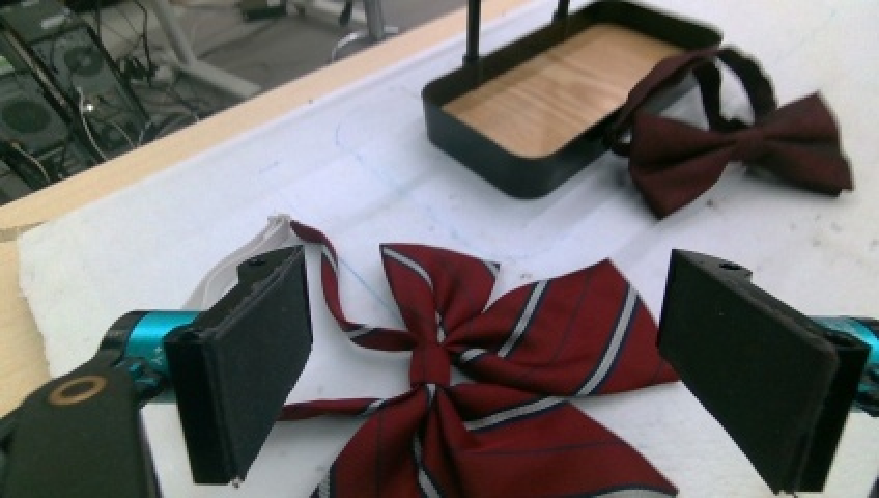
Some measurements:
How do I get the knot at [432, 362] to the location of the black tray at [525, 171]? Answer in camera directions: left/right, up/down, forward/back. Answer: right by 4.8 centimetres, then up by 8.4 centimetres, then forward by 5.9 centimetres
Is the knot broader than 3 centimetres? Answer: no
